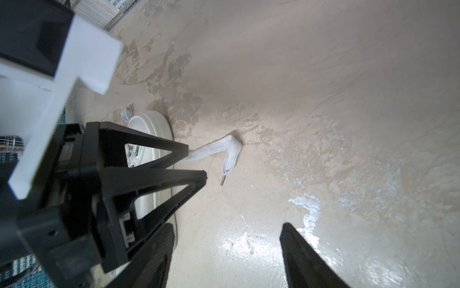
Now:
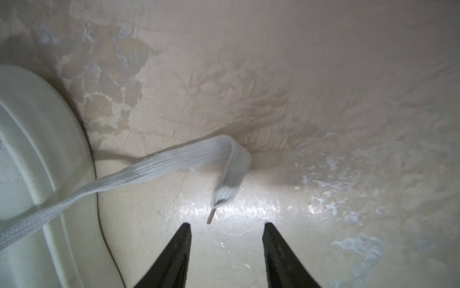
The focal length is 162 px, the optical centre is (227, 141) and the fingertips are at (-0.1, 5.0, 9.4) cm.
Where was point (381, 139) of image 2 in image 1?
[305, 134]
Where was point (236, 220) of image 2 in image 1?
[236, 184]
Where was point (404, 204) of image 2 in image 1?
[326, 173]
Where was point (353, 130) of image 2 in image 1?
[291, 130]
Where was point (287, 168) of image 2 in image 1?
[260, 152]
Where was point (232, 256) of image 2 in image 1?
[234, 209]
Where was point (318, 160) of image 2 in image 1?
[275, 148]
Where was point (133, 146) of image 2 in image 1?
[191, 144]
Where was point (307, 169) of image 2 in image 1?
[270, 153]
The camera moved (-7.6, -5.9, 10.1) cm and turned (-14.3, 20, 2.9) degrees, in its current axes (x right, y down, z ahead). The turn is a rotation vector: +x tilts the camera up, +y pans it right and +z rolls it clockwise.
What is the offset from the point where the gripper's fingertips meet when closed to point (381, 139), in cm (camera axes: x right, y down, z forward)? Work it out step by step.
In image 1: (305, 134)
Lens distortion: small
Without the rotation = (305, 134) rotated by (14.3, -20, -2.9) degrees = (243, 92)
Disparity in x = 243 - 381 = -138 px
Pixels from centre = 243 - 227 = 16 px
Depth = (focal length * move right - pixels from centre * move ahead) / disparity = (162 * (-7.6) - 16 * 10.1) / (-138) = (-1231.2 - 161.6) / (-138) = -1392.8 / (-138) = 10.1 cm
Right of the camera = (x - centre x) * depth / focal length = (381 - 227) * 10.1 / 162 = 9.6 cm
Down from the camera = (y - centre y) * depth / focal length = (139 - 141) * 10.1 / 162 = -0.1 cm
Offset = (right, down, depth) - fingertips = (9.6, -0.1, 10.1) - (-0.1, 5.0, 9.4) = (9.7, -5.1, 0.7) cm
Is that point where the fingertips would close? no
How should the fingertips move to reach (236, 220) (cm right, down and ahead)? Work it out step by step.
In image 1: (236, 184)
Lens distortion: small
Without the rotation = (236, 184) rotated by (14.3, -20, -2.9) degrees = (180, 144)
Disparity in y = 144 - 220 = -76 px
Pixels from centre = 144 - 141 = 3 px
Depth = (focal length * move down - pixels from centre * move ahead) / disparity = (162 * (-5.9) - 3 * 10.1) / (-76) = (-955.8 - 30.3) / (-76) = -986.1 / (-76) = 13.0 cm
Right of the camera ≈ 0.7 cm
Down from the camera ≈ 5.9 cm
Offset = (right, down, depth) - fingertips = (0.7, 5.9, 13.0) - (-0.1, 5.0, 9.4) = (0.8, 0.9, 3.6) cm
Is that point where the fingertips would close? no
